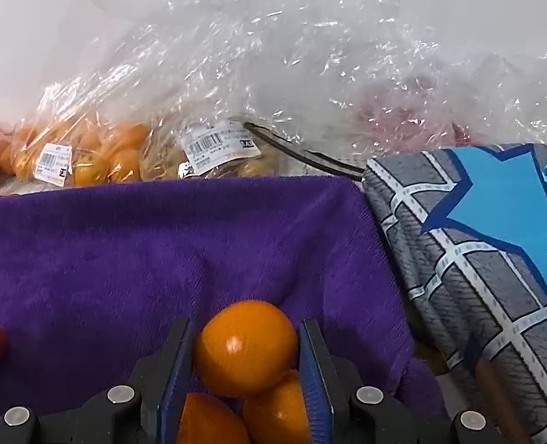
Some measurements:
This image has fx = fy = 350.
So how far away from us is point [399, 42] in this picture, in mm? Roughly 277 millimeters.
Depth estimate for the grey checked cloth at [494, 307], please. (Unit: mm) Roughly 116 millimeters.
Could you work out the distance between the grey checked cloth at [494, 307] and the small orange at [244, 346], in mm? Roughly 98 millimeters.
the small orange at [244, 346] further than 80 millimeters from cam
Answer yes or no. Yes.
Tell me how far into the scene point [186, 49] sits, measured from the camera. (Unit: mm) Roughly 288 millimeters.
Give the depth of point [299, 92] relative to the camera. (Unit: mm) Roughly 279 millimeters.
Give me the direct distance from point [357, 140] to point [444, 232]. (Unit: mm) Roughly 126 millimeters.
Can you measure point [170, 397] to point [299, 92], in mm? Roughly 257 millimeters.
